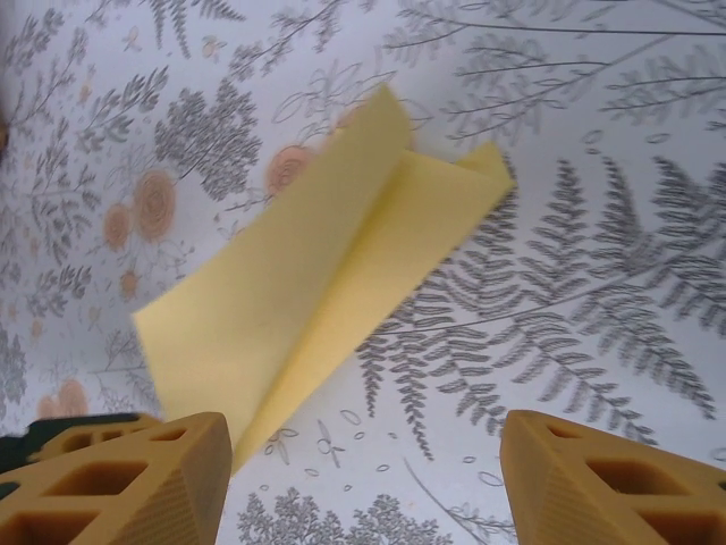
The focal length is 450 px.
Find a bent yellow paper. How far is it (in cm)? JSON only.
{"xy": [374, 239], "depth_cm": 16.9}
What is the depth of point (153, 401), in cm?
26.3
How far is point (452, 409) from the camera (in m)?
0.161
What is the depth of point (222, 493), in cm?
9.1
